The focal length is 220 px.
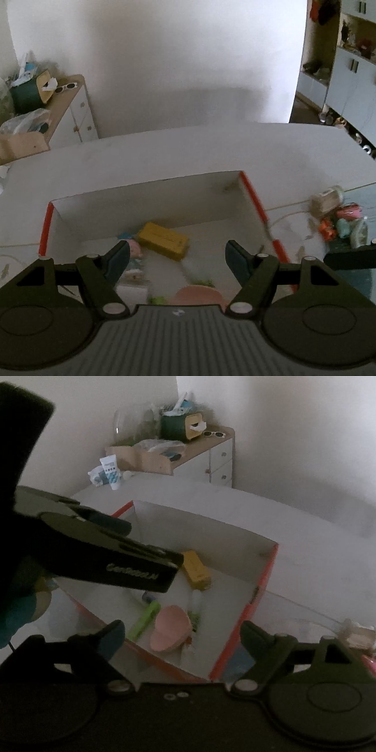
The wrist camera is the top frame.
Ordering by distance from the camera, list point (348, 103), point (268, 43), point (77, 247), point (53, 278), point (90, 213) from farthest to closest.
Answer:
point (348, 103) > point (268, 43) > point (77, 247) > point (90, 213) > point (53, 278)

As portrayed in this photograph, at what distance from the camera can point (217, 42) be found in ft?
3.084

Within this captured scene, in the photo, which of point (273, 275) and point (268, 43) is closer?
point (273, 275)

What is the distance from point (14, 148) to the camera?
0.489 meters

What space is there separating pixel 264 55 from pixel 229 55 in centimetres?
21.8

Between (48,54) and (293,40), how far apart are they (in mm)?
1352

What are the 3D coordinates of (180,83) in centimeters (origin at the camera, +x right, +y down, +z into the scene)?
(-3.7, -56.3, 107.8)

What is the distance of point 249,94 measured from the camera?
119.4 cm

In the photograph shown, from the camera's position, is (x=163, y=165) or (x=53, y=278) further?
(x=163, y=165)

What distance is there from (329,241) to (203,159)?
31.5cm

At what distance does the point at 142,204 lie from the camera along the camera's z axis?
30.2cm

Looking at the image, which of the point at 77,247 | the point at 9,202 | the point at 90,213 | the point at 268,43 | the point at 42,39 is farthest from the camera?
the point at 268,43

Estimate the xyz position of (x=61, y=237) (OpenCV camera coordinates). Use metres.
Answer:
(-0.180, 0.071, 0.267)

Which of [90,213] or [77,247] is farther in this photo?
[77,247]

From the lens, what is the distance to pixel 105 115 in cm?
110.9

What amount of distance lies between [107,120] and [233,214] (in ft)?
3.379

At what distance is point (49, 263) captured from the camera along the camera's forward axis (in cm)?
8.5

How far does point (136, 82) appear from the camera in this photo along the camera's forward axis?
101.9 centimetres

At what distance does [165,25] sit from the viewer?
2.730ft

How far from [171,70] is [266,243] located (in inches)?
41.23

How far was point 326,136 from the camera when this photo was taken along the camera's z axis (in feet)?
1.861

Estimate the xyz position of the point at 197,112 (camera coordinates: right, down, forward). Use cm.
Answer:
(5.4, -44.4, 122.2)

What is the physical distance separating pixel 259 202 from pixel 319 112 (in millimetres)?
2813
